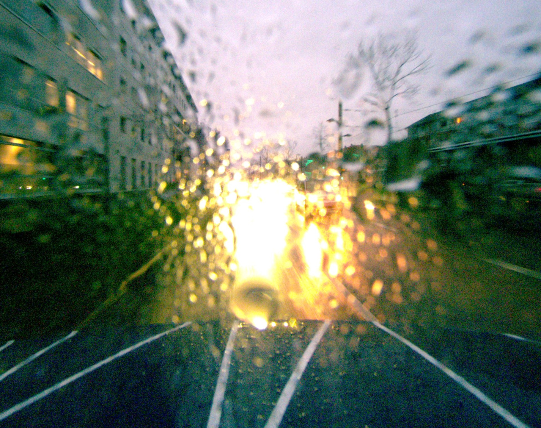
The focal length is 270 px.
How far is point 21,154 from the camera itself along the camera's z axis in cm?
1102

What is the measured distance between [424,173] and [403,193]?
1.70 meters

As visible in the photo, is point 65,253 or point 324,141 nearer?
point 65,253

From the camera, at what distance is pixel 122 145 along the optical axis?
71.0 ft

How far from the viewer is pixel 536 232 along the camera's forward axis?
7936 millimetres

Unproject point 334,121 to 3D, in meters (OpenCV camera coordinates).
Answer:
(4.77, -7.17, 20.94)

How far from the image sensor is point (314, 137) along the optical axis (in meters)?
27.6

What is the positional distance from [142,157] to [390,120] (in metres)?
23.0

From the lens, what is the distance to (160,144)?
33.2 m

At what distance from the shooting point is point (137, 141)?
25.0 meters

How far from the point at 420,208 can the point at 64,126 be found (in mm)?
18866

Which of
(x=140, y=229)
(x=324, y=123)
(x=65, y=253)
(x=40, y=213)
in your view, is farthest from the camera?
(x=324, y=123)

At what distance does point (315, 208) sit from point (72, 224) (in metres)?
9.59

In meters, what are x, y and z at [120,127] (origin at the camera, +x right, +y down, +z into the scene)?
(-12.77, -7.27, 20.87)

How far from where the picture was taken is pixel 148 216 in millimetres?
9533

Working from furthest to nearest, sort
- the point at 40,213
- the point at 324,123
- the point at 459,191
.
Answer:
the point at 324,123 → the point at 459,191 → the point at 40,213

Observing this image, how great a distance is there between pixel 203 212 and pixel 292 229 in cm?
522

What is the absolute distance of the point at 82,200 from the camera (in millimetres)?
14173

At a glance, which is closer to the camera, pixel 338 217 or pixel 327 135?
pixel 338 217

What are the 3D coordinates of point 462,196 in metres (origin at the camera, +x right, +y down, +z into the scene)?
(6.72, -0.68, 10.58)

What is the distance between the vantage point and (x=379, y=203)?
52.6 feet

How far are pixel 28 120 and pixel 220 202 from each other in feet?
36.2

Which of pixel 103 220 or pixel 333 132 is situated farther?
pixel 333 132
